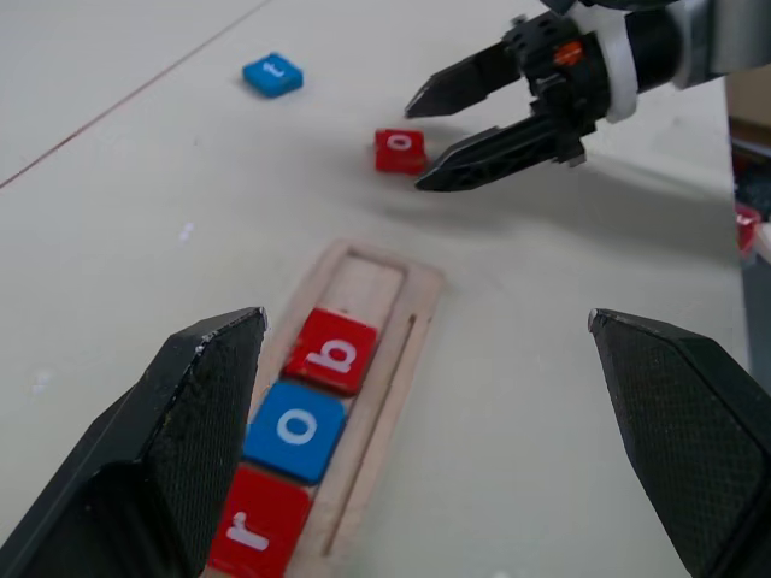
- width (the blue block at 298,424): 32 mm
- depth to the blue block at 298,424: 178 mm
